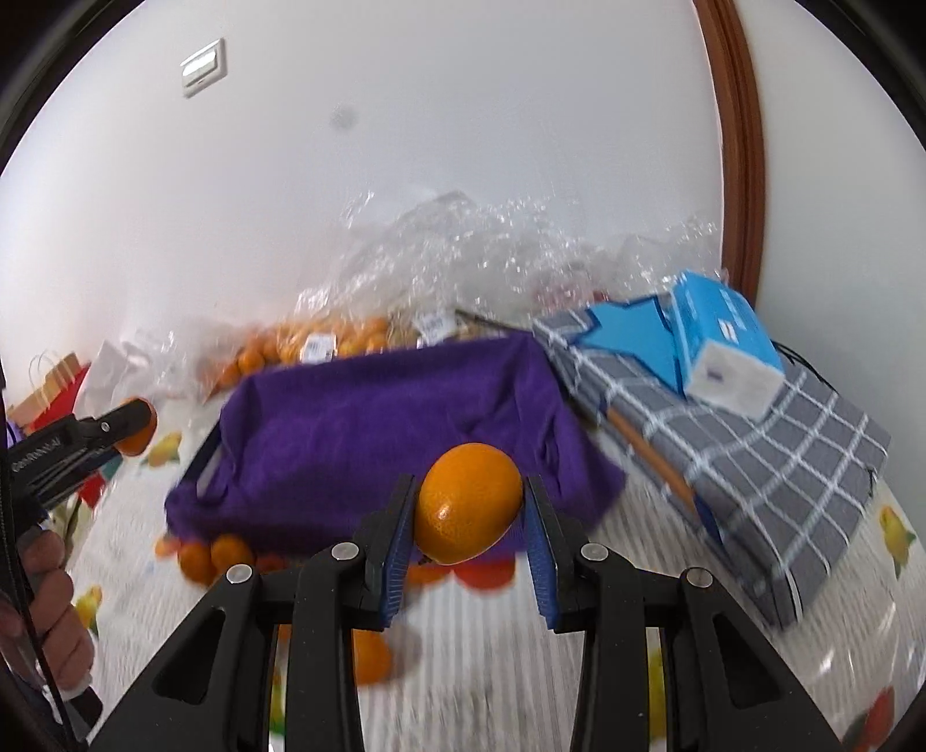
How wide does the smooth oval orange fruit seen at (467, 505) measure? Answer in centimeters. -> 3.0
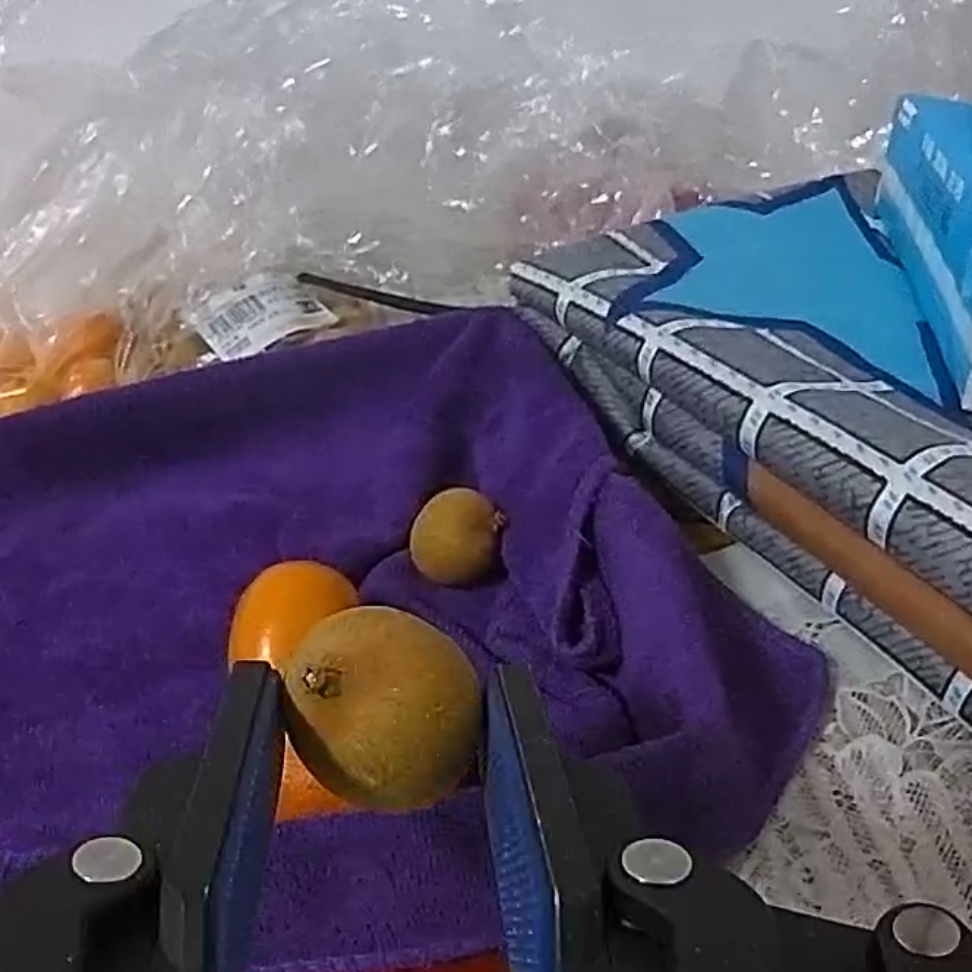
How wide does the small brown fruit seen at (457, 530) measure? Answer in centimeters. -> 2.3
